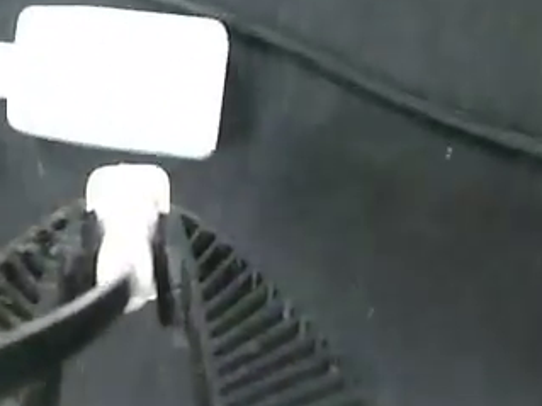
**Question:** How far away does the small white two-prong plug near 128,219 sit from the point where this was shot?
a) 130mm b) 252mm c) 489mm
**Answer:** a)

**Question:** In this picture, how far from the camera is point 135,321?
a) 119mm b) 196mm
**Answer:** b)

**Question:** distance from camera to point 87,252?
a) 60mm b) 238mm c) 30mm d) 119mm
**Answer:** d)

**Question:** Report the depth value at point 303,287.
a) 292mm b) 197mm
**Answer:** b)

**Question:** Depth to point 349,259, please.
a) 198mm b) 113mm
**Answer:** a)

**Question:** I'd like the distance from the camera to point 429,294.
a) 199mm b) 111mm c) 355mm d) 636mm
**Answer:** a)

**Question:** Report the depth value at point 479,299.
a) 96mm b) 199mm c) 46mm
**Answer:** b)

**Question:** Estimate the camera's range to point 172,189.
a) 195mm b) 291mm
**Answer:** a)

